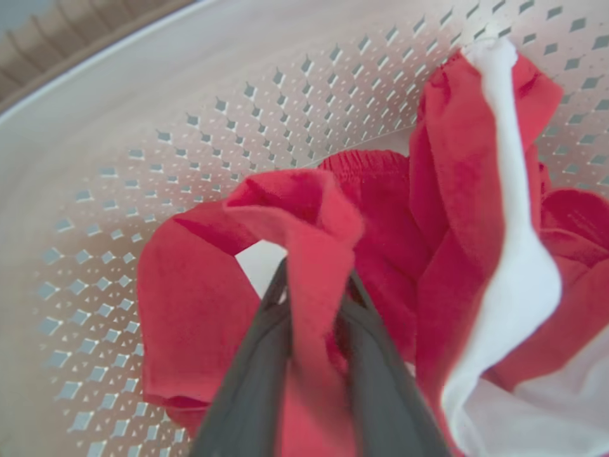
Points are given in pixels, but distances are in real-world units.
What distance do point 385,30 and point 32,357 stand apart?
183 mm

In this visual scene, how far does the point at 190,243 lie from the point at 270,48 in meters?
0.085

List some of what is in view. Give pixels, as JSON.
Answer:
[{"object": "clothing", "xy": [309, 223]}]

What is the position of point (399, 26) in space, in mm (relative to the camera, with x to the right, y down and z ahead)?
(37, -78, 115)

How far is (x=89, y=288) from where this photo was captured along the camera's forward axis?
0.148 metres

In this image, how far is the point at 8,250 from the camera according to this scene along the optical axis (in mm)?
112

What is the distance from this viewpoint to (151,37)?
85mm

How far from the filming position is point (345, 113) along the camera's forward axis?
15.5cm

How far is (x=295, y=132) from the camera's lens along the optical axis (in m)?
0.157

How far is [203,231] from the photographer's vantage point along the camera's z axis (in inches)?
5.60

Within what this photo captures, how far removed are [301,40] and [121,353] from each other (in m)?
0.167

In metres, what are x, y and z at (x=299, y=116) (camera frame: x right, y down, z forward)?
(-0.002, -0.053, 0.146)

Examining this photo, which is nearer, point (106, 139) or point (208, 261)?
point (106, 139)

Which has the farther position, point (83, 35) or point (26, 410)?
point (26, 410)

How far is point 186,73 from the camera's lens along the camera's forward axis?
3.99 inches

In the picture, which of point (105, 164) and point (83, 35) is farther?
point (105, 164)

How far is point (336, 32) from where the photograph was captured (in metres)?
0.108

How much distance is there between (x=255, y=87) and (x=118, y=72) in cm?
4.8
